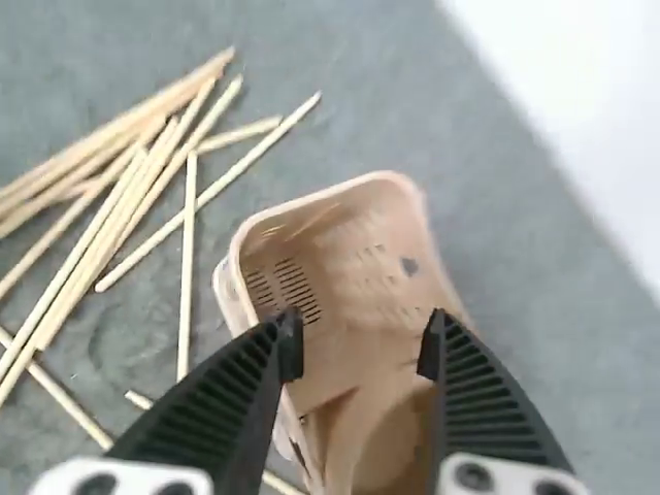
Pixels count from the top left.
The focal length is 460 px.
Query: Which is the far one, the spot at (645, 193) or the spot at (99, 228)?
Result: spot at (645, 193)
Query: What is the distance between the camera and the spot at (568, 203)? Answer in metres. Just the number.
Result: 0.40
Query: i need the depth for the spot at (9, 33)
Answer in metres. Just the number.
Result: 0.28
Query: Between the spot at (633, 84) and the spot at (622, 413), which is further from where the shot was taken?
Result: spot at (622, 413)
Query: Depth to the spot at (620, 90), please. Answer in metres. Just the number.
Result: 0.33
